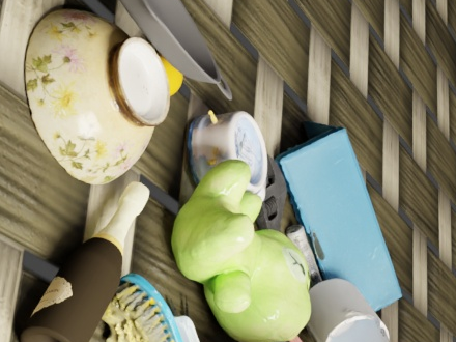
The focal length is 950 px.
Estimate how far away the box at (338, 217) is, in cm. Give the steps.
Edges: (308, 122), (377, 311)
Actual span ≈ 24.5 cm
Span in pixels = √((377 − 308)² + (311 − 122)²) = 201 px
Distance from the camera = focal length × actual span ÷ span in pixels = 950 × 24.5 ÷ 201 = 115.8 cm
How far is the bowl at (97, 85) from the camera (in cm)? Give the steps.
Edges: (91, 12), (91, 185)
Actual span ≈ 14.0 cm
Span in pixels = 185 − 12 = 173 px
Distance from the camera = focal length × actual span ÷ span in pixels = 950 × 14.0 ÷ 173 = 76.9 cm
